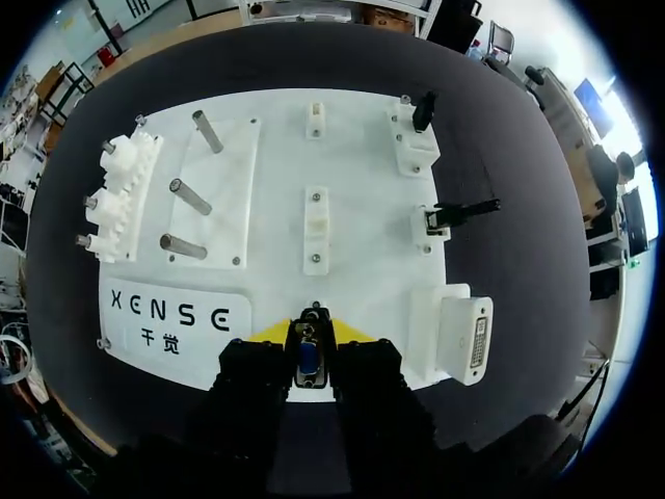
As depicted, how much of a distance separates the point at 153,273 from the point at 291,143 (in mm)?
145

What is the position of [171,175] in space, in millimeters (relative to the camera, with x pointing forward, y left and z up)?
(144, 121, 56)

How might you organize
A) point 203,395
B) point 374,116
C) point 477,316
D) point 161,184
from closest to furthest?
1. point 477,316
2. point 203,395
3. point 161,184
4. point 374,116

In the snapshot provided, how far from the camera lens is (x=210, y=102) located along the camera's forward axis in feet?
0.53

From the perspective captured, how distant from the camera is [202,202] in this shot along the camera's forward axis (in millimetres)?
122

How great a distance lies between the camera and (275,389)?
2.43 inches

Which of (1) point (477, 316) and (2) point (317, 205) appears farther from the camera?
(2) point (317, 205)

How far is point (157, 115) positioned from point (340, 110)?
195 millimetres

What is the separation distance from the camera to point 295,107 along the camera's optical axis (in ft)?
0.53

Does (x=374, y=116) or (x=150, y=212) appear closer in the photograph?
(x=150, y=212)

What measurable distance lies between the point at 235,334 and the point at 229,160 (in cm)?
12.1

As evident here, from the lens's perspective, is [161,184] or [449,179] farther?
[449,179]

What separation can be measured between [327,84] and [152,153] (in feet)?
0.59

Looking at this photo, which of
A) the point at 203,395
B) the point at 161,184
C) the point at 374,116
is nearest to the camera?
the point at 203,395

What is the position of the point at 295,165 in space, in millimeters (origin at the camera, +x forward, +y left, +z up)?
(151, 18, 55)

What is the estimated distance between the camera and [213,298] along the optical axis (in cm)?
12.9

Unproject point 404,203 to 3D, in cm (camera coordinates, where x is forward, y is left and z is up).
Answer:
(15.0, -6.1, 2.9)

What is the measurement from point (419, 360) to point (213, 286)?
14.1 centimetres

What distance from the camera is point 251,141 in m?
0.15

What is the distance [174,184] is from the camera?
94 millimetres

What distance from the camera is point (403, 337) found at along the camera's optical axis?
133 mm

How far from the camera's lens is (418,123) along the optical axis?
133 mm

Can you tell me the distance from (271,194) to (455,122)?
0.693ft
